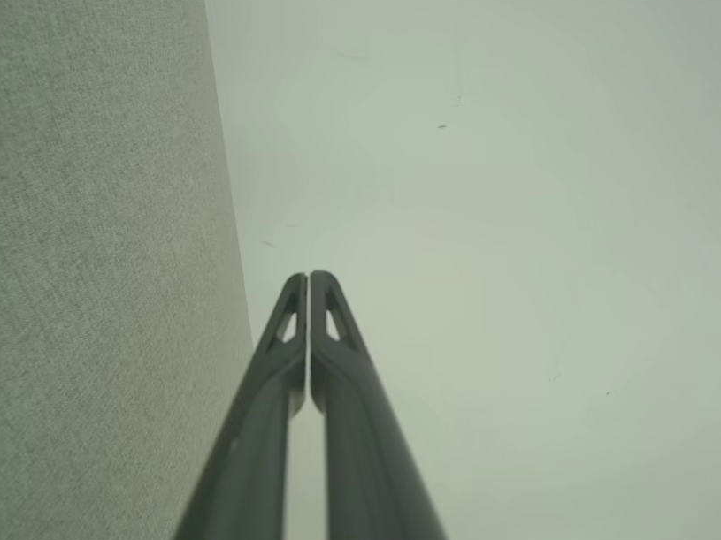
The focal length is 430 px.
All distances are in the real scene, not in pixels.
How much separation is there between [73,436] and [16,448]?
0.130 ft

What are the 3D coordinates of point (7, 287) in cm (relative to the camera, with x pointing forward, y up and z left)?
(16.1, -0.7, 14.8)

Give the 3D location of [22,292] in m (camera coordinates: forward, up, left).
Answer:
(0.170, -0.010, 0.149)

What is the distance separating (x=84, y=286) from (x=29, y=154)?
0.073 metres

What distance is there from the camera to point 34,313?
17.6 centimetres

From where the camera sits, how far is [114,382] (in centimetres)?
24.1

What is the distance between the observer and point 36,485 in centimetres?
17.8

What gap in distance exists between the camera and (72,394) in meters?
0.204

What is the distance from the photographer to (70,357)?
202mm

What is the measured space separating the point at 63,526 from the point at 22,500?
0.038 metres

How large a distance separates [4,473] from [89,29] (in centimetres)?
23.3

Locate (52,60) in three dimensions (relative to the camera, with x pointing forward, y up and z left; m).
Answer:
(0.193, 0.105, 0.152)

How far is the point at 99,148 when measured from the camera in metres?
0.230

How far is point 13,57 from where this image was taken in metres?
0.166

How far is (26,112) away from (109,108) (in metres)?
0.067

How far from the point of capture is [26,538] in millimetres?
171

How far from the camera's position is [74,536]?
20.4 centimetres

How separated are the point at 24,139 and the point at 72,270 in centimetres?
6.8
